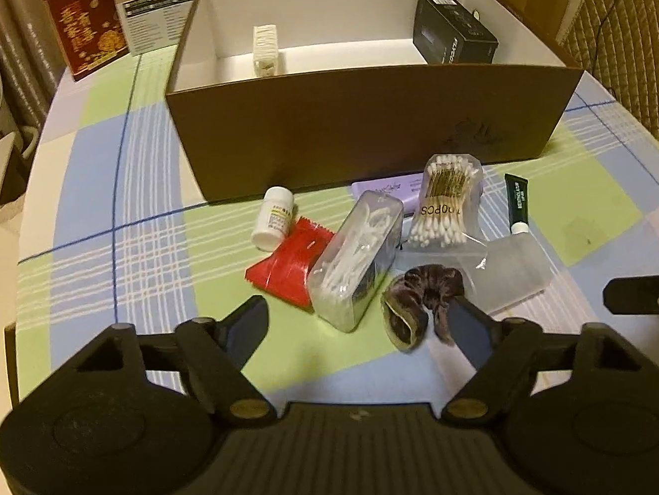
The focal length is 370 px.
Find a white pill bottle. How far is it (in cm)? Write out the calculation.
Location: (273, 222)
Edges: (264, 250), (285, 187)
Size in pixels = √((285 - 264)² + (250 - 187)²) = 66 px
True size ≈ 5.3 cm
Depth = focal length · true size / size in pixels = 370 · 5.3 / 66 = 29.7 cm
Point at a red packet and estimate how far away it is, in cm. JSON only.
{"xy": [282, 273], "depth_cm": 25.0}
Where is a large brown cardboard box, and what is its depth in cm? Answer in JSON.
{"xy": [356, 105], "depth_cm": 25.8}
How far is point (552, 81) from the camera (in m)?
0.28
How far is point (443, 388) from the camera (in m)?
0.23
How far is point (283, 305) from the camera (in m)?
0.26
